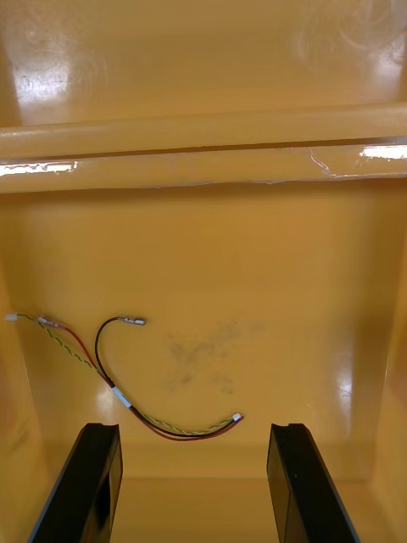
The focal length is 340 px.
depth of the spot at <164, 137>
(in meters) 0.162 m.
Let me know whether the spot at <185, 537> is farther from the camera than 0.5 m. No.
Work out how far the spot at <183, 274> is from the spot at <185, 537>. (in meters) 0.214 m.
